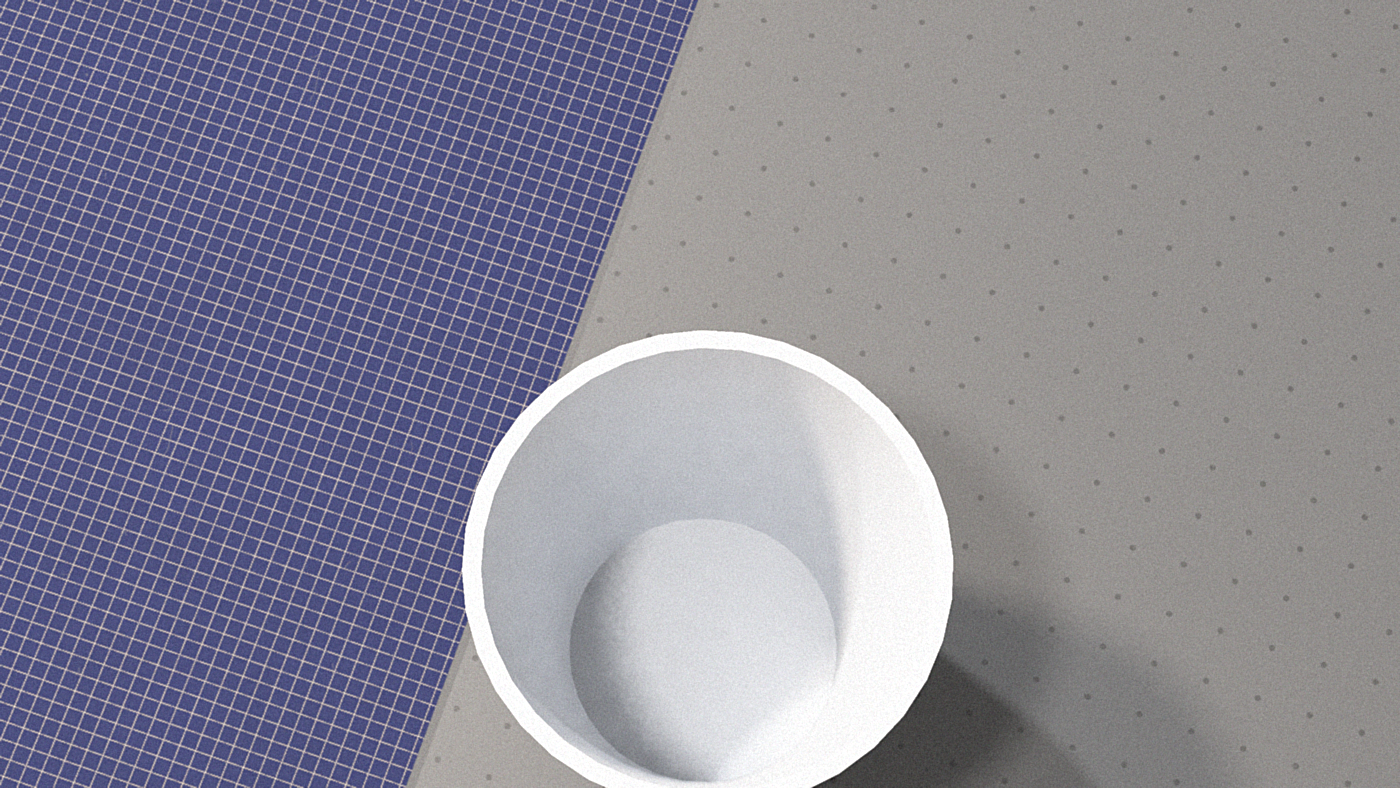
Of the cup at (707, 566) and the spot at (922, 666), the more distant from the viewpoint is the cup at (707, 566).
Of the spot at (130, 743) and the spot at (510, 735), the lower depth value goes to the spot at (510, 735).
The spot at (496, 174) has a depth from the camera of 1.41 m.
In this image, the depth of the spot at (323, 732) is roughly 1.33 m.
